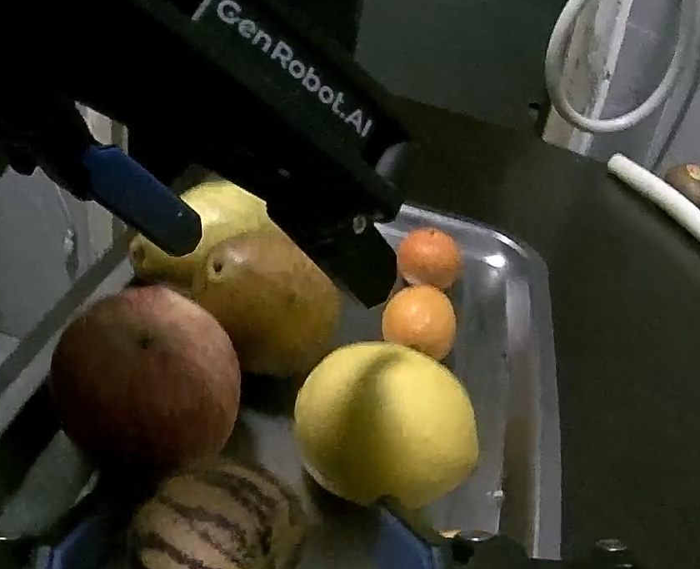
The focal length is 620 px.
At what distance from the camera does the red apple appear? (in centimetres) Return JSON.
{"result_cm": 17.5}
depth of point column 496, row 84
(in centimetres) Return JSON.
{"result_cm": 121.7}
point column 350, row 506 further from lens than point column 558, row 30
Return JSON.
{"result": false}
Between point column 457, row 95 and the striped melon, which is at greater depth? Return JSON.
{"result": "point column 457, row 95"}
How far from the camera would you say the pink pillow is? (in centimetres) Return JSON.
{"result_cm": null}
